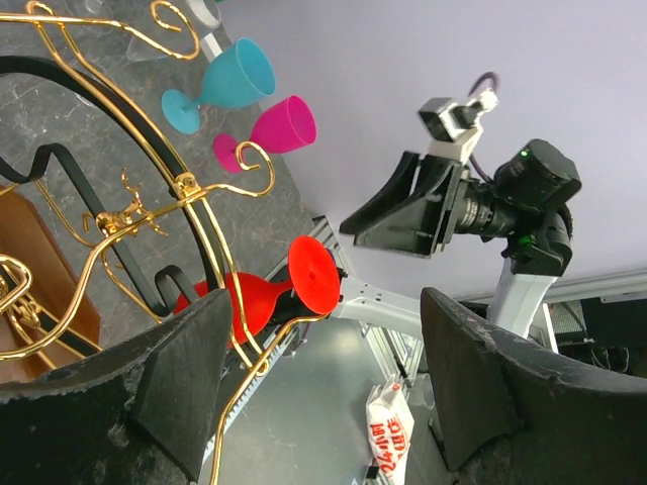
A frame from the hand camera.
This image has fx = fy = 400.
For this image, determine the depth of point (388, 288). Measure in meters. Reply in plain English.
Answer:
In this image, the depth of point (388, 288) is roughly 0.989 meters.
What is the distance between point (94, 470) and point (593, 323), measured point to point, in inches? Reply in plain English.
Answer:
Going straight from point (94, 470) to point (593, 323) covers 43.7 inches.
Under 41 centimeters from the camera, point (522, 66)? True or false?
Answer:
false
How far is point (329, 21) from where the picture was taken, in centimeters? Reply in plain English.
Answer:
Point (329, 21) has a depth from the camera of 74.7 centimeters.
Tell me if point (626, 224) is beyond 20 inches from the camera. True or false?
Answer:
true
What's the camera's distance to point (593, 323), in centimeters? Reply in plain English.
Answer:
Measured from the camera, point (593, 323) is 93.5 centimeters away.
